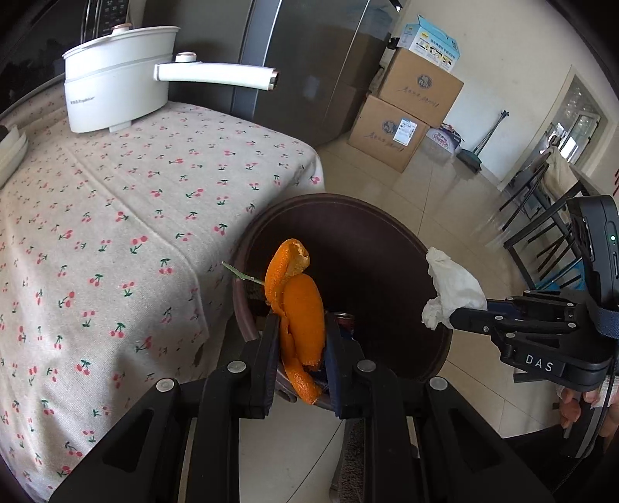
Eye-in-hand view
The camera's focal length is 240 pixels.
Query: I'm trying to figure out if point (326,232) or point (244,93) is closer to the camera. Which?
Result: point (326,232)
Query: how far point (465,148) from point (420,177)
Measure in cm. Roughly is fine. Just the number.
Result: 158
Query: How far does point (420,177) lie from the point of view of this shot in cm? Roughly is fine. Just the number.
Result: 123
